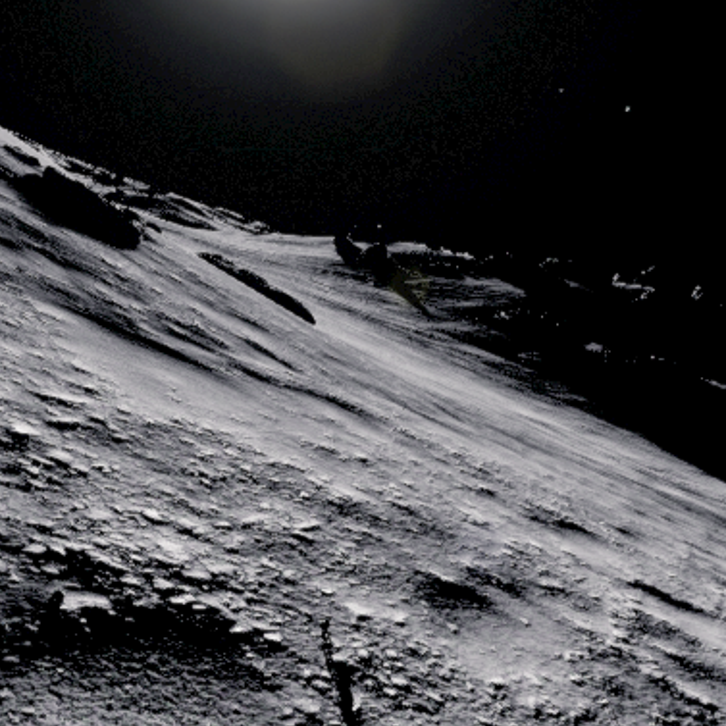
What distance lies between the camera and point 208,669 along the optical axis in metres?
1.48

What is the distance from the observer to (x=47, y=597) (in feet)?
4.92

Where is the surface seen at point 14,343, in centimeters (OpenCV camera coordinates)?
(-159, -8, 310)

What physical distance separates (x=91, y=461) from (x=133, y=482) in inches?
6.4

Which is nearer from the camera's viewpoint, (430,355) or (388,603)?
(388,603)

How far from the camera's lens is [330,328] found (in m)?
18.9

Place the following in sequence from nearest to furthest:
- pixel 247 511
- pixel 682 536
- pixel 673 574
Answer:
pixel 247 511 < pixel 673 574 < pixel 682 536

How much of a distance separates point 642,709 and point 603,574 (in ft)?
5.70

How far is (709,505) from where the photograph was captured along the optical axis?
17.0m

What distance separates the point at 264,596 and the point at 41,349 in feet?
6.40

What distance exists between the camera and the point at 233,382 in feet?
14.4

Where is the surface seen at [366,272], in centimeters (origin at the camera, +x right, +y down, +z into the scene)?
(64, -776, 5482)

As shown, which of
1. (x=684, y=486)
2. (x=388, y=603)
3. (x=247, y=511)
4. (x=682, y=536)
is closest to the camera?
(x=388, y=603)

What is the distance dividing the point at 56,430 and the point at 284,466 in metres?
1.03

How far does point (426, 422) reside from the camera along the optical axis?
23.2 ft

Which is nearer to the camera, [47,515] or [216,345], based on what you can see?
[47,515]

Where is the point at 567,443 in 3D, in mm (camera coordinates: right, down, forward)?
(5707, 2267, 16431)

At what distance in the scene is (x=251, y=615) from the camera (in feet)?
5.75

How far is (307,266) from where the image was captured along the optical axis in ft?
164

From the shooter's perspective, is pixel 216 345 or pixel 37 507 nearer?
pixel 37 507

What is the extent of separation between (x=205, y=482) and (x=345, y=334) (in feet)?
56.1

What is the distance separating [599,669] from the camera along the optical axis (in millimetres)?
2355

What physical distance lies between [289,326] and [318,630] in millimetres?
6837
